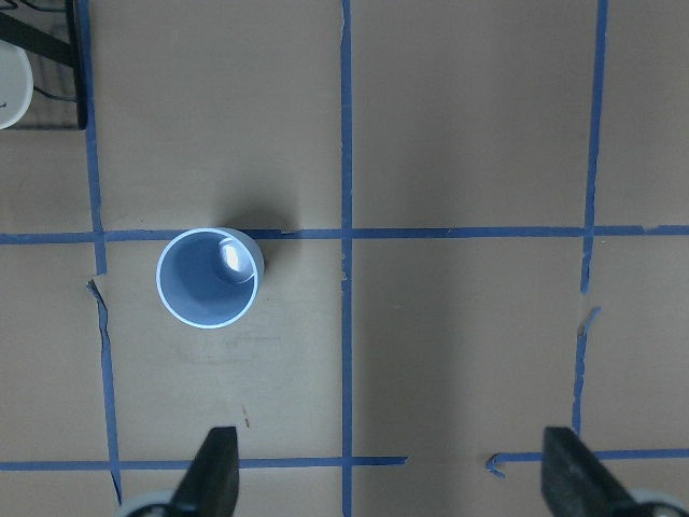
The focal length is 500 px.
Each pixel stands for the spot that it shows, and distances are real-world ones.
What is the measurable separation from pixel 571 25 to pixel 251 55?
0.30 meters

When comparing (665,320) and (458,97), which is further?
(665,320)

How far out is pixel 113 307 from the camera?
19.41 inches

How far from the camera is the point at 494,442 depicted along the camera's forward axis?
52.3 centimetres

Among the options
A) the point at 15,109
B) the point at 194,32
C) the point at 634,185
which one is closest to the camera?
the point at 15,109

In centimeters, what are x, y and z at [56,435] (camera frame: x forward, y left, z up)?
(50.9, 30.0, -18.3)

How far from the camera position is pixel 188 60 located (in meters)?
0.46

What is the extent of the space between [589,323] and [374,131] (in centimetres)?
29.2

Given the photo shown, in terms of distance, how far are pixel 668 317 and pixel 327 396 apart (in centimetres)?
35.9

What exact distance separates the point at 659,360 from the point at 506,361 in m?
0.16

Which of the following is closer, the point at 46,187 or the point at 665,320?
the point at 46,187

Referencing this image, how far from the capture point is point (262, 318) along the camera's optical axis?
1.637 ft

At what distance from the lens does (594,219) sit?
0.49 meters

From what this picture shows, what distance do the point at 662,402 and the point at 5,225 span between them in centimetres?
68.8

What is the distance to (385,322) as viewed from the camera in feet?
1.65

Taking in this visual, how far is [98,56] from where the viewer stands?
460 millimetres

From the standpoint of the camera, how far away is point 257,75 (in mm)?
467

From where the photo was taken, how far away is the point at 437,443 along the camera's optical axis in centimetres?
52.1

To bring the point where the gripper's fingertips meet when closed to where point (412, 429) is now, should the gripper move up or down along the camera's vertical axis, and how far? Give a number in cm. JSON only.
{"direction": "down", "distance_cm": 12.0}

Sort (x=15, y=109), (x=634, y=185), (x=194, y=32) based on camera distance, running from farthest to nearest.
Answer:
1. (x=634, y=185)
2. (x=194, y=32)
3. (x=15, y=109)

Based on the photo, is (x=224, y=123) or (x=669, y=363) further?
(x=669, y=363)

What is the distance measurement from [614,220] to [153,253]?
1.497 feet

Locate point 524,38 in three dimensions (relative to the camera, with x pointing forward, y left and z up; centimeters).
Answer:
(46.9, -16.6, 20.7)

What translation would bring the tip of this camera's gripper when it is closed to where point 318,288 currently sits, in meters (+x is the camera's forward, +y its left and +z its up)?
(0.336, 0.043, 0.028)

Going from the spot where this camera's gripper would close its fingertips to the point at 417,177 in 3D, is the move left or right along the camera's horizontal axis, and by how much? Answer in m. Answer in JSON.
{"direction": "right", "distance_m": 0.054}

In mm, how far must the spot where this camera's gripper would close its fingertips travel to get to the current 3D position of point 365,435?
379

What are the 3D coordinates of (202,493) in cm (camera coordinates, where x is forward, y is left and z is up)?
(11.3, 3.3, -5.3)
